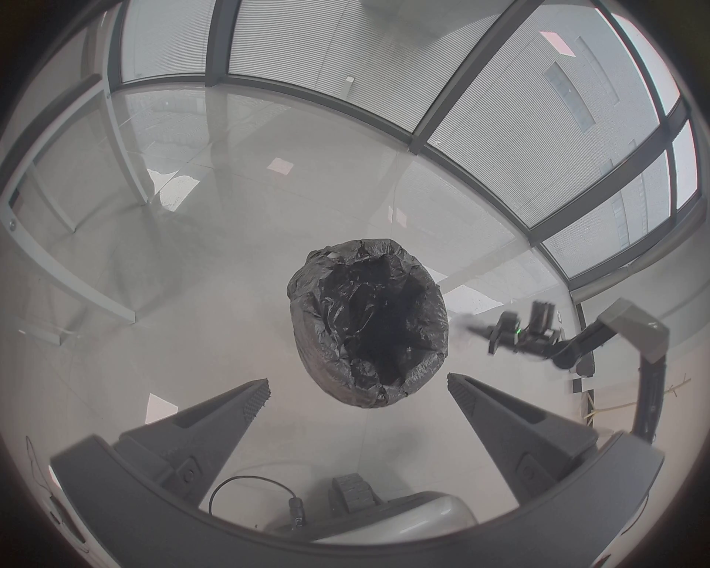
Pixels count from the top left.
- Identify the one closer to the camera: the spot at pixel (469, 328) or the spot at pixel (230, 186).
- the spot at pixel (230, 186)
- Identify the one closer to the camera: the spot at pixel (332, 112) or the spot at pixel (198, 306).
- the spot at pixel (198, 306)
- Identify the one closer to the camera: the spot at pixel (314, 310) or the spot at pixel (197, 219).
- the spot at pixel (314, 310)
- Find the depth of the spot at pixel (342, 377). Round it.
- 0.20m
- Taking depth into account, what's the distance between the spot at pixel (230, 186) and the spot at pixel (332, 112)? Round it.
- 0.90m
